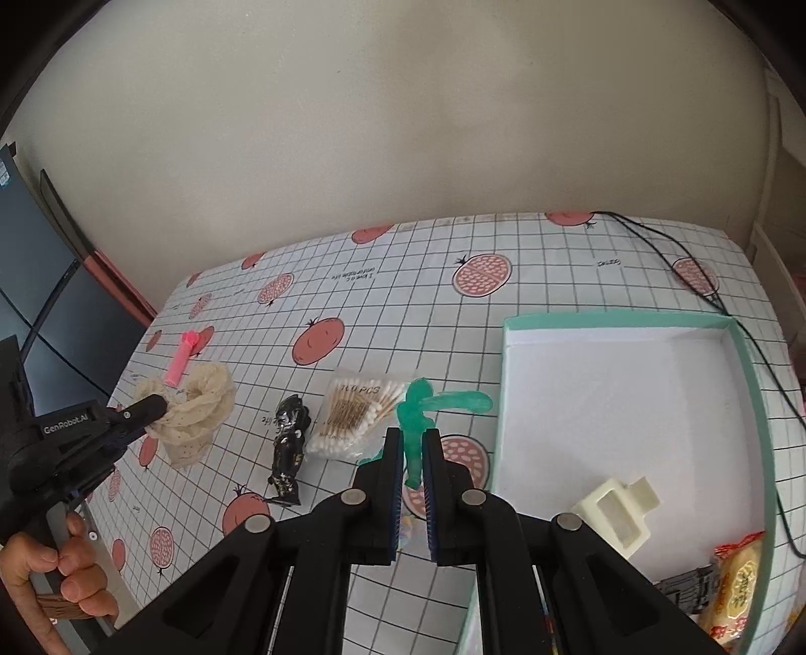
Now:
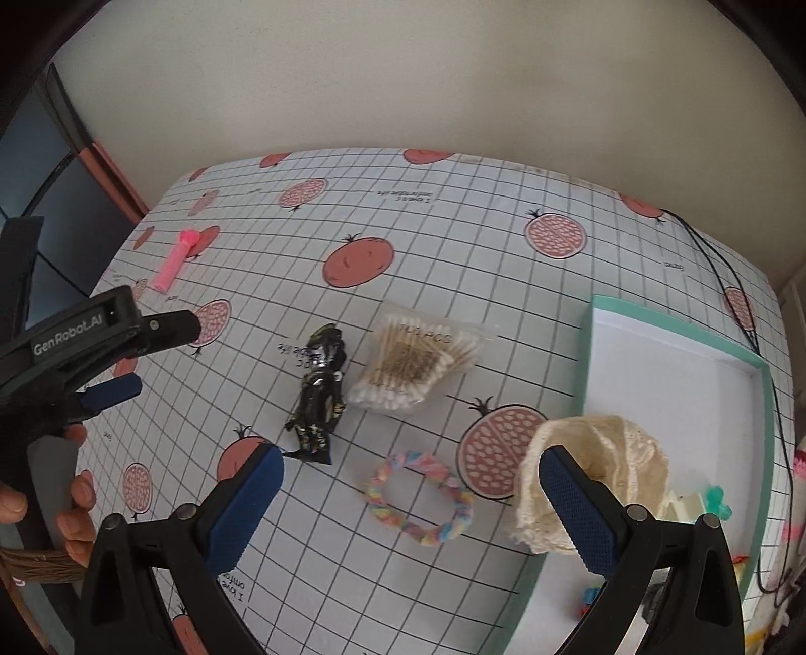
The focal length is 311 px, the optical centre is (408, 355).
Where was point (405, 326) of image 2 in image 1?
[345, 386]
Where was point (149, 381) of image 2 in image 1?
[168, 460]
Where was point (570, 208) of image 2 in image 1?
[496, 244]
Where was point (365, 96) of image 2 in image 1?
[314, 190]
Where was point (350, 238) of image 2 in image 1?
[312, 322]
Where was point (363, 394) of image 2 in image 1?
[315, 445]
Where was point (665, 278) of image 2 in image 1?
[599, 278]
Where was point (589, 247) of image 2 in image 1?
[514, 276]
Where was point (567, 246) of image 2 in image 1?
[493, 281]
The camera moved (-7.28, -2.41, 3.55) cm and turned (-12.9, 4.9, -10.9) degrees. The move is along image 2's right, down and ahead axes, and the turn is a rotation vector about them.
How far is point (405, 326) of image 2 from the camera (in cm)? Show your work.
Match in image 1: (345, 386)
Lens distortion: small
With the camera's turn undone = (345, 386) rotated by (12.9, -4.9, 10.9) degrees = (318, 300)
Shift in x = 318 − 405 = -87 px
Pixels from centre = 318 − 408 = -90 px
Depth = (focal length × move right − pixels from centre × move ahead) ÷ shift = (311 × (-7.28) − (-90) × 3.55) ÷ (-87) = (-2264.08 − (-319.5)) ÷ (-87) = -1944.58 ÷ (-87) = 22.4 cm
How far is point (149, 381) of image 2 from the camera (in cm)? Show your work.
Match in image 1: (168, 460)
Lens distortion: too large to triangulate
Depth by eye ≈ 28.0 cm
